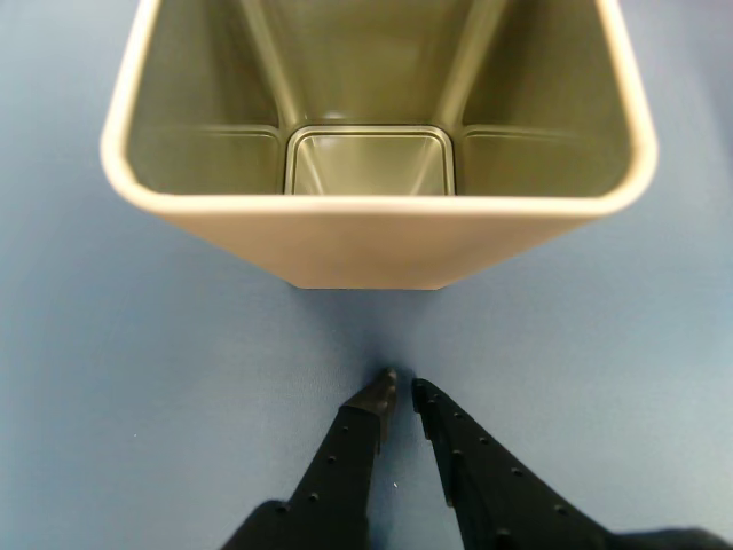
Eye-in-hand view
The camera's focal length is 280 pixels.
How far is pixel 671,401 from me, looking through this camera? 0.130 metres
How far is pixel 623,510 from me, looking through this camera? 0.129 metres
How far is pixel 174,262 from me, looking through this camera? 0.130 metres
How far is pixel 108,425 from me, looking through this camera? 0.128 metres
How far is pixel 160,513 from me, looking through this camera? 0.127 metres
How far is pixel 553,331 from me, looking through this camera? 0.131 metres
